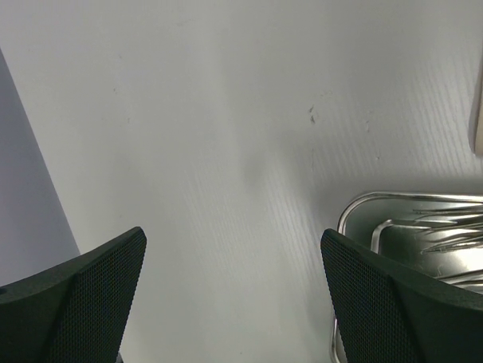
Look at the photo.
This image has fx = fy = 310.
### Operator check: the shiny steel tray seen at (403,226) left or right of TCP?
right

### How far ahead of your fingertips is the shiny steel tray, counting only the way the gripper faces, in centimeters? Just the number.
6.4

